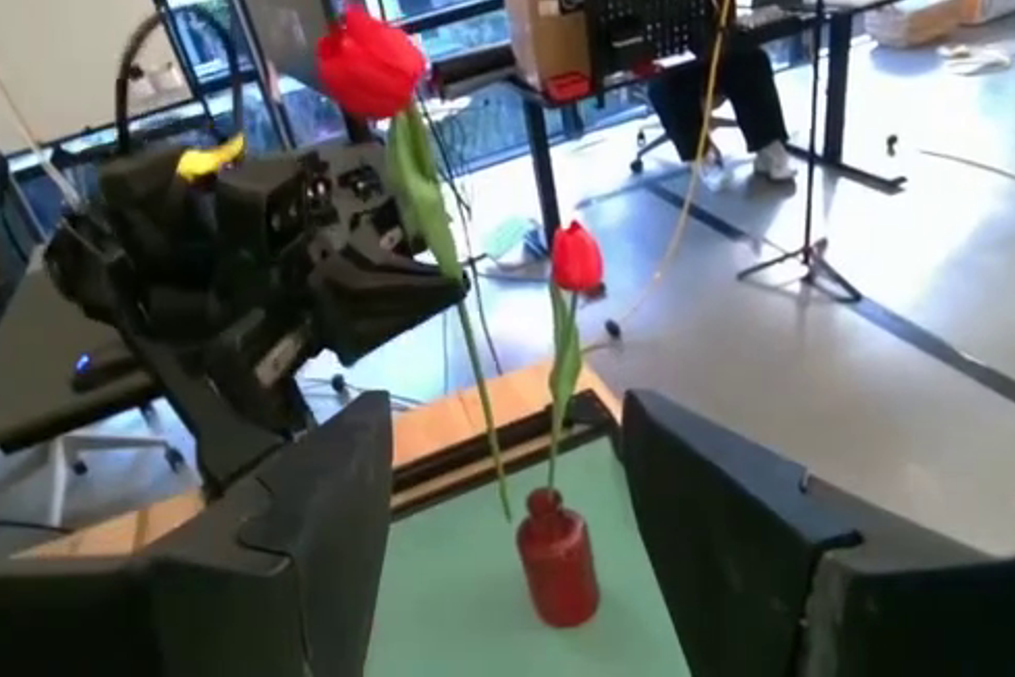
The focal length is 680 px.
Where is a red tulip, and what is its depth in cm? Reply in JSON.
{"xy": [370, 57], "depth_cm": 28.0}
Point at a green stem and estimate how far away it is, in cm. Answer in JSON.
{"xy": [567, 327], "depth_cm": 46.7}
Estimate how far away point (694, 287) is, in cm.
252.0
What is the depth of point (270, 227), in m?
0.365
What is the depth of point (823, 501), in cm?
7.0
